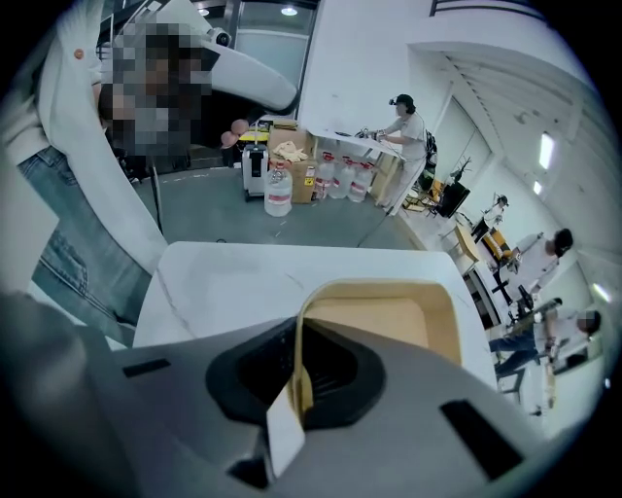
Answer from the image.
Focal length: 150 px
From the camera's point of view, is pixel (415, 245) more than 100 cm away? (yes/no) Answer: Yes.
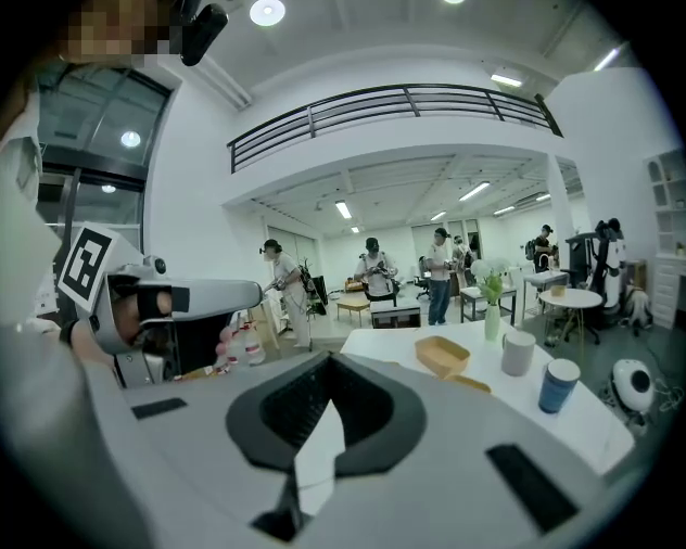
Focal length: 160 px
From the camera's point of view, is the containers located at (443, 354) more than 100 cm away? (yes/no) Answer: No.
